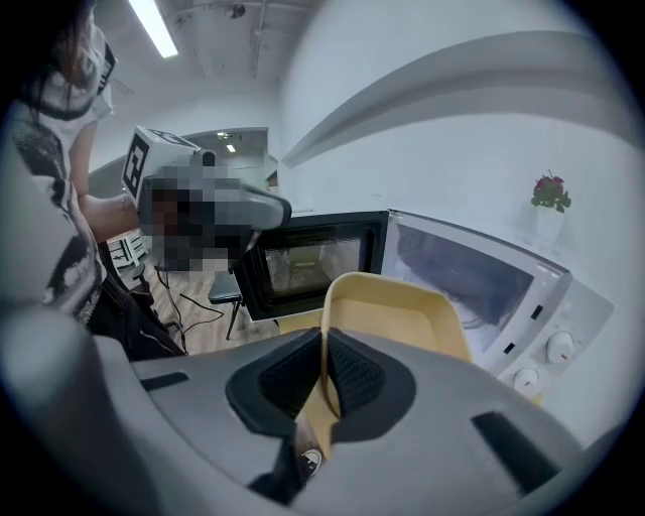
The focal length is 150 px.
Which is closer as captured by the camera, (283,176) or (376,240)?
(376,240)

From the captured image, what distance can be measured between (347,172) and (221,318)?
65.01 inches

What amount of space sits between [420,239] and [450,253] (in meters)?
0.122

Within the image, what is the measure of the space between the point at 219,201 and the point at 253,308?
296mm

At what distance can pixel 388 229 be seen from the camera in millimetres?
343

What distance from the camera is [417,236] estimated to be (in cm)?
45.0

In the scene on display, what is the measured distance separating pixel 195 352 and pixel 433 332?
1475mm

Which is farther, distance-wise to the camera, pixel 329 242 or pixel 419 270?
pixel 419 270

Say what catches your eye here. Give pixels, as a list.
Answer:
- container (394,316)

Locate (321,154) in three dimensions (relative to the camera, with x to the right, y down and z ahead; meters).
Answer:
(-0.020, -0.977, 1.336)

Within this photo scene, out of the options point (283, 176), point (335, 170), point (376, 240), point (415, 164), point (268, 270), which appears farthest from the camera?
point (283, 176)

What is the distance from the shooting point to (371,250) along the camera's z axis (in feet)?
1.183

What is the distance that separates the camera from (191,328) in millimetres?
1035

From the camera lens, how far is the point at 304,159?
5.843 ft

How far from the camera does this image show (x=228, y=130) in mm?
2106

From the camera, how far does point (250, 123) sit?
212.3 centimetres

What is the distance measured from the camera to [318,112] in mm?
873

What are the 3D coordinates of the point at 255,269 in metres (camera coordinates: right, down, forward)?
(-0.142, 0.032, 0.297)
